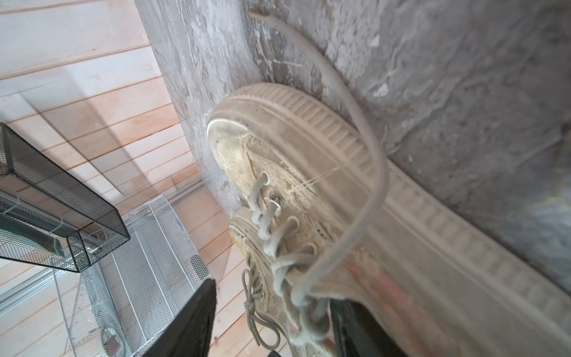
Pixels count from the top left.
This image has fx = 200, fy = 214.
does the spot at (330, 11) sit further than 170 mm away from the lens No.
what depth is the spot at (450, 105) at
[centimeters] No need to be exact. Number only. 8
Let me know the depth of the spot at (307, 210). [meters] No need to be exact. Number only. 0.11
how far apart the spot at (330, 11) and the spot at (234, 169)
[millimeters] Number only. 116
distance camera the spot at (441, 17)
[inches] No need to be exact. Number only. 3
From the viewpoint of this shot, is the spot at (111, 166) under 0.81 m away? Yes.
